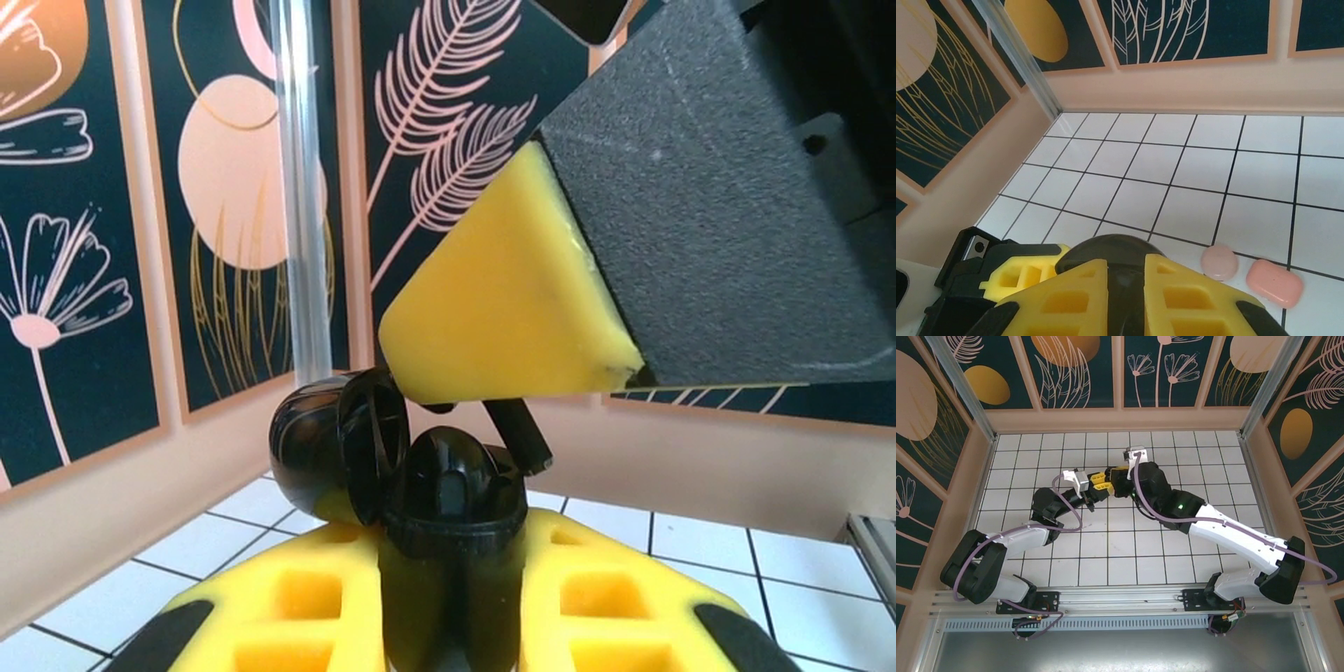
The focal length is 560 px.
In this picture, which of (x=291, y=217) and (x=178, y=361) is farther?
(x=291, y=217)

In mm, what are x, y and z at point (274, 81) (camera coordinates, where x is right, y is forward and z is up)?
(-239, 772, 361)

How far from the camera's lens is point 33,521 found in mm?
510

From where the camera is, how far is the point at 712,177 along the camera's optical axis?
0.069m

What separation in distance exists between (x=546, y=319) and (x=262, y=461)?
2.627 ft

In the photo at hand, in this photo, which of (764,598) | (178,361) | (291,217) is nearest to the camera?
(764,598)

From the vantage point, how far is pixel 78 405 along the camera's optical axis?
544 mm

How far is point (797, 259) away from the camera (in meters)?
0.068

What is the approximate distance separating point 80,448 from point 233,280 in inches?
10.77

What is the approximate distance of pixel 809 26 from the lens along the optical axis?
3.18 inches

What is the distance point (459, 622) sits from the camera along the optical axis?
2.84 inches

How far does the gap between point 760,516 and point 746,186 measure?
743 millimetres

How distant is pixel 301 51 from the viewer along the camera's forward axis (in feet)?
2.515

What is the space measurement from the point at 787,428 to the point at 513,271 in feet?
2.320

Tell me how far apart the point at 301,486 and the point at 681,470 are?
720 millimetres

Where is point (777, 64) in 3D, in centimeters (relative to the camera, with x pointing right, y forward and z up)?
(4.6, 7.5, 3.8)

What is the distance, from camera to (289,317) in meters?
0.839

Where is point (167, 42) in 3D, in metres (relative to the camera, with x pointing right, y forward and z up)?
(-0.308, 0.608, 0.329)

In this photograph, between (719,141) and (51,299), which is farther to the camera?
(51,299)

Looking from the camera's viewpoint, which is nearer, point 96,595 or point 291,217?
point 96,595

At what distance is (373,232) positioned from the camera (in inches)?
31.71

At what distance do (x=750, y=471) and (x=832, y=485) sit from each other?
8.5cm

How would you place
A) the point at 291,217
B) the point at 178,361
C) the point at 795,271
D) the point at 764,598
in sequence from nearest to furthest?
the point at 795,271, the point at 764,598, the point at 178,361, the point at 291,217
